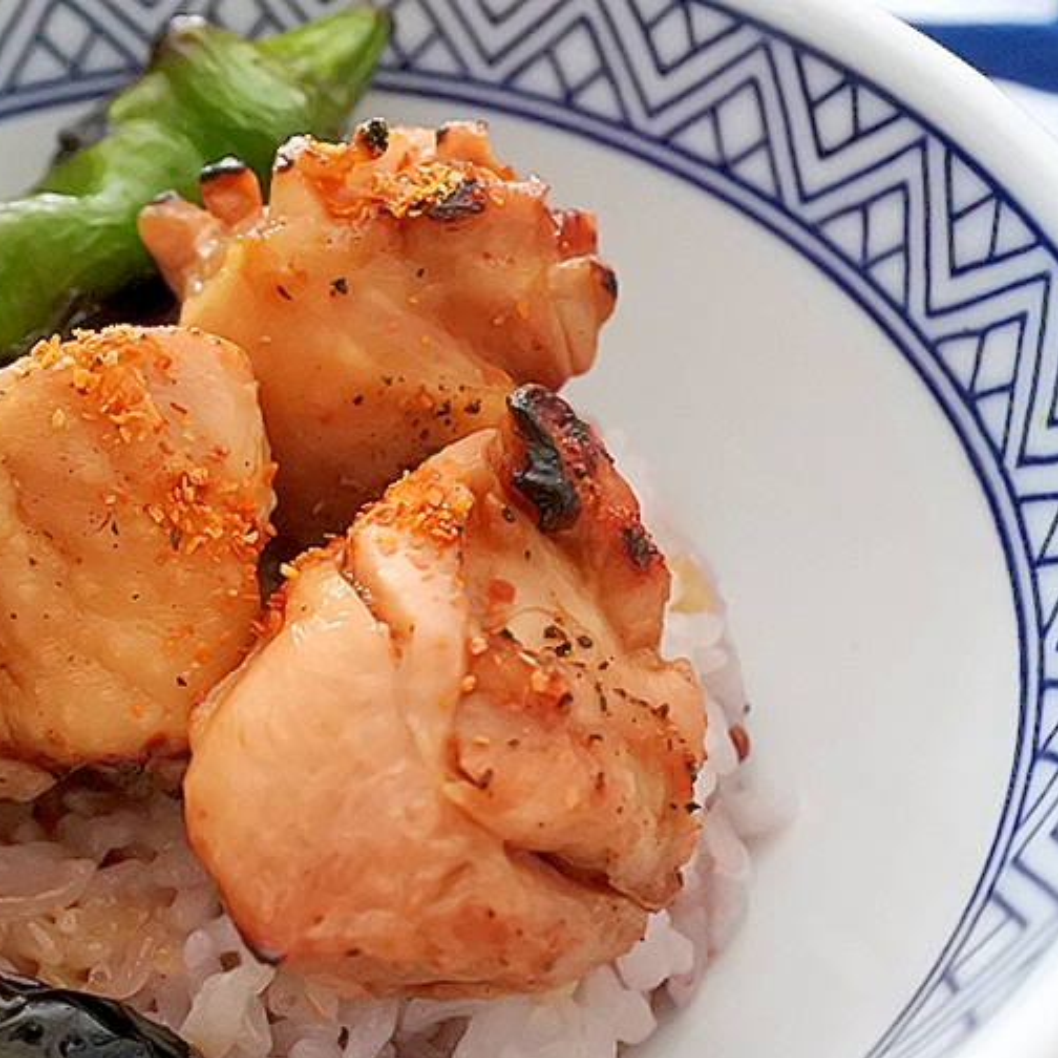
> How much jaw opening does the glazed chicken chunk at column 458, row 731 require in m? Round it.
About 0.04 m across.
